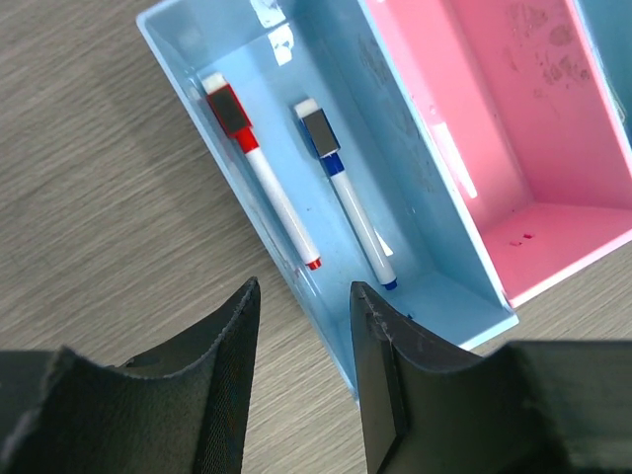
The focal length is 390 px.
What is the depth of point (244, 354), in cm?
10.4
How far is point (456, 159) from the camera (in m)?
0.221
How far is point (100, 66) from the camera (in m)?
0.194
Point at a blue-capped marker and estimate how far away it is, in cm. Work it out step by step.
Pixel: (310, 114)
Edge pixels: (304, 100), (395, 287)
Size in pixels = sqrt((395 - 304)^2 + (287 - 100)^2) = 208 px
Real size ≈ 11.2 cm
Depth = focal length * real size / size in pixels = 390 * 11.2 / 208 = 21.0 cm
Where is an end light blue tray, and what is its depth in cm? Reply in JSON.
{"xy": [283, 53], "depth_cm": 20.1}
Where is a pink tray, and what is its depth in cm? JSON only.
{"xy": [504, 79], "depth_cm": 20.0}
